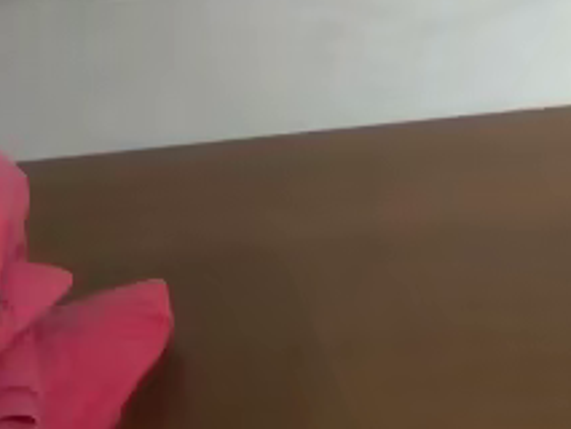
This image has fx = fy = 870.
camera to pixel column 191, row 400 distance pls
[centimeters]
40 centimeters.

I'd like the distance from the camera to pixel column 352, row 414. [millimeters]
365 millimeters.

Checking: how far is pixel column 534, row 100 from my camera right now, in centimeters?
60 centimeters.

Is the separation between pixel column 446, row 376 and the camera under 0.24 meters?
No.

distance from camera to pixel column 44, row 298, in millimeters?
322 millimeters.

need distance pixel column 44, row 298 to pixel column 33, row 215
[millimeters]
285 millimeters.

